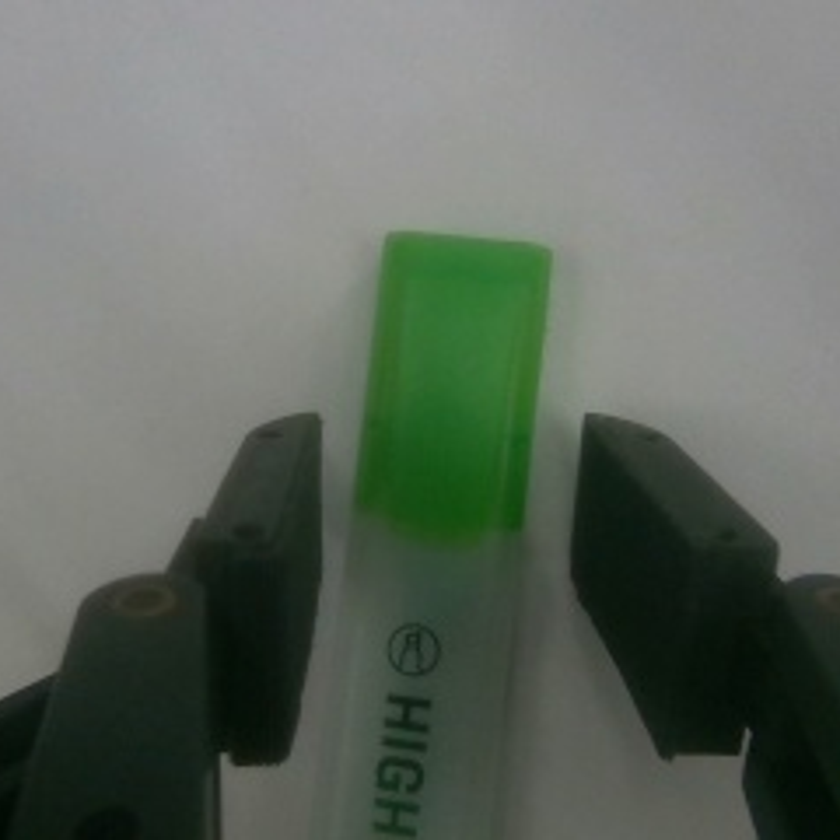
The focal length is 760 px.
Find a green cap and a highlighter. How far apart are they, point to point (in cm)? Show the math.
Green cap: pixel (460, 306), depth ≈ 11.2 cm
Highlighter: pixel (425, 624), depth ≈ 9.9 cm
Offset across the image ≈ 4.4 cm
Depth offset = 11.2 − 9.9 = 1.3 cm
Distance = √(offset across the image² + depth offset²) = √(4.4² + 1.3²) = 4.6 cm
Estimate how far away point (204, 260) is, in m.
0.127
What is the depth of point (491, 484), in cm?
11.1
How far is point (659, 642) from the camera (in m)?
0.075
